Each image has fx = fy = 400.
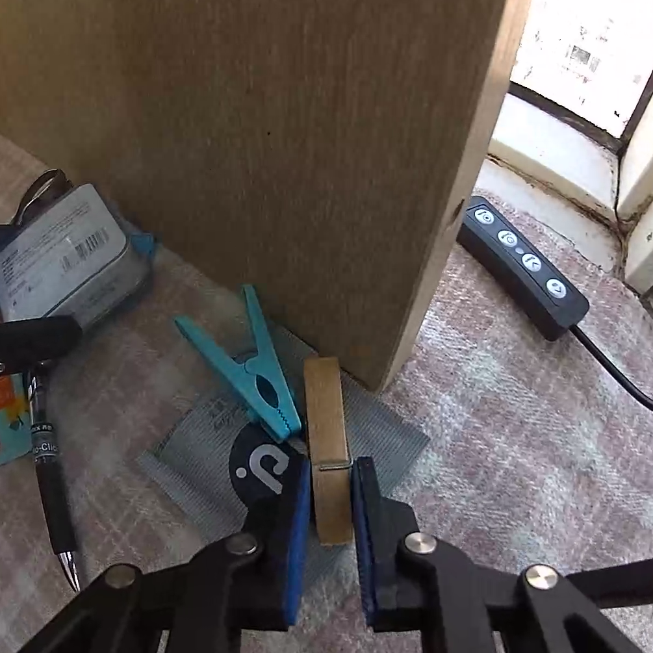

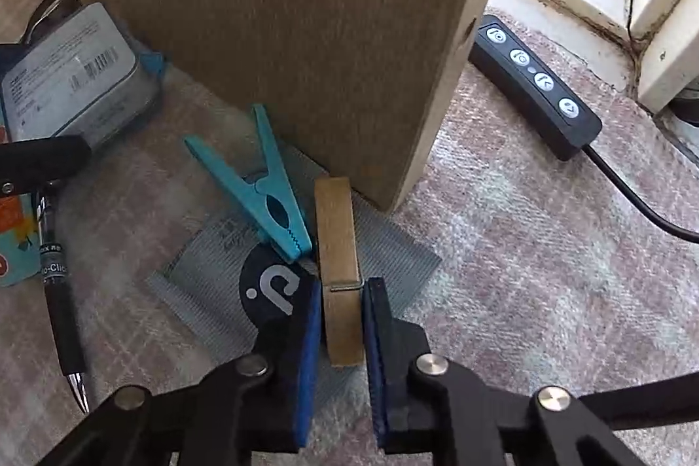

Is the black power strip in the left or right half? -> right
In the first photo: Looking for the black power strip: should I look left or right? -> right
